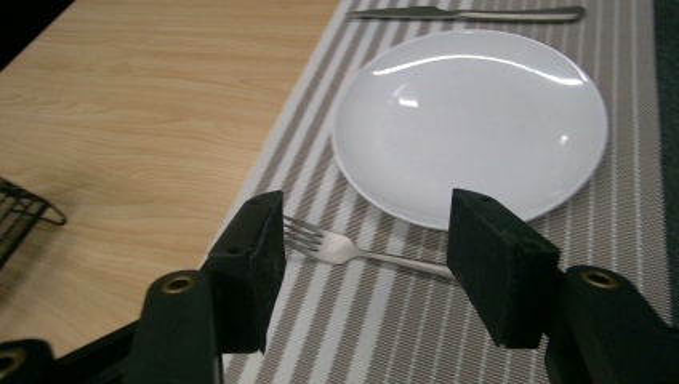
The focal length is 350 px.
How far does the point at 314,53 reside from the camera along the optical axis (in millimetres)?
377

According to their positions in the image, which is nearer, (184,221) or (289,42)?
(184,221)

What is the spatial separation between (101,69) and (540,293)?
558 millimetres

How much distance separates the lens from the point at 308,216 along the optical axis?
0.915 feet

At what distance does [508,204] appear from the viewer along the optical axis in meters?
0.24

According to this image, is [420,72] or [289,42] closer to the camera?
[420,72]

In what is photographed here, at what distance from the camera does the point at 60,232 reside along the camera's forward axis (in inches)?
12.93

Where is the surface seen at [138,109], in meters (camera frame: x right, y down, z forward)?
(-0.230, -0.094, 0.397)

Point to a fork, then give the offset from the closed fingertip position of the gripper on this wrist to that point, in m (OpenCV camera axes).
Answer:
[345,248], offset (-0.004, 0.035, 0.142)

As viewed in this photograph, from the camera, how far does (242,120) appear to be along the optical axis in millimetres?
351

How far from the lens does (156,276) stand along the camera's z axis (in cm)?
28.2

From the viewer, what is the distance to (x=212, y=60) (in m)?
0.41

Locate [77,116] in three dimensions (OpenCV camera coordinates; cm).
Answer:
(-31.6, -9.2, 41.7)

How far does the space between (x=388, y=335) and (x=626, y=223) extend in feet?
0.56

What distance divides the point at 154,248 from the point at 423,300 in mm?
224

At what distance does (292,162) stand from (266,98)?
9.2 cm

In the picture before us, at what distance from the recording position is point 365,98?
311mm
